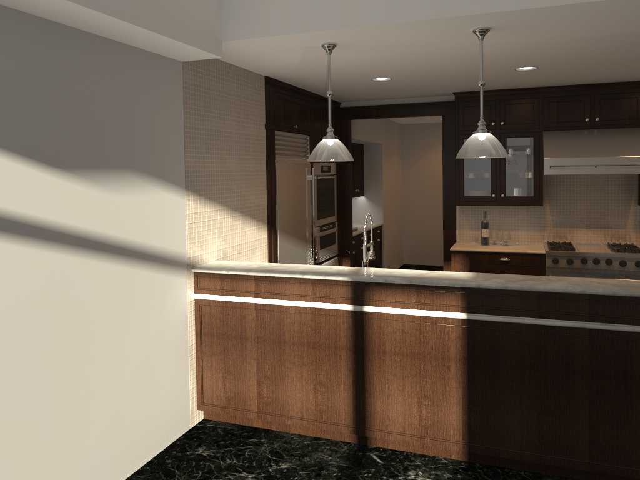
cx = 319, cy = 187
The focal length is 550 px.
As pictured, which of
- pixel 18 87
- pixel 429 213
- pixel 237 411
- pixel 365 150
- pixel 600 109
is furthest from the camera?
pixel 429 213

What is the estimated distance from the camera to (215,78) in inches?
161

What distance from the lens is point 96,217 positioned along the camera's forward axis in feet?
9.66

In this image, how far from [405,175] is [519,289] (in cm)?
718

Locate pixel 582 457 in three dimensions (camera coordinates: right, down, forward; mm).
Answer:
(1427, 1469, 3003)

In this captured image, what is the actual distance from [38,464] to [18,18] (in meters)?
2.07

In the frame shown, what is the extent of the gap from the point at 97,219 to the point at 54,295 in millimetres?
460

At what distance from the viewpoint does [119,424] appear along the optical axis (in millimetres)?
3101

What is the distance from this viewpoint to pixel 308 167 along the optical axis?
5.84m

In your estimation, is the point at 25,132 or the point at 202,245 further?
the point at 202,245

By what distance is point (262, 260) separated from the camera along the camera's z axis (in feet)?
15.8

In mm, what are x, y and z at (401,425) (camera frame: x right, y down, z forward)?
(494, 1443, 3345)

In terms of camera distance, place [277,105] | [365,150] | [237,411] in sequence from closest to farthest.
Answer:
[237,411], [277,105], [365,150]

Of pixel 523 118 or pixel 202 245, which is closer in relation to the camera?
pixel 202 245

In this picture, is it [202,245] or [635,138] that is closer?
[202,245]

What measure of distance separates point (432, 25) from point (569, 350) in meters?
1.99

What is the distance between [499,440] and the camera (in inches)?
124

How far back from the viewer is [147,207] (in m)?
3.35

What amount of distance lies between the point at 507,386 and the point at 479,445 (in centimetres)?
39

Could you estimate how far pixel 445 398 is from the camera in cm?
325

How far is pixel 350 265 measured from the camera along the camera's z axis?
6898 mm

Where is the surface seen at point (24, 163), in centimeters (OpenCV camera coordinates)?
(-135, -11, 252)

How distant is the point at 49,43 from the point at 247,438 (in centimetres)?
266
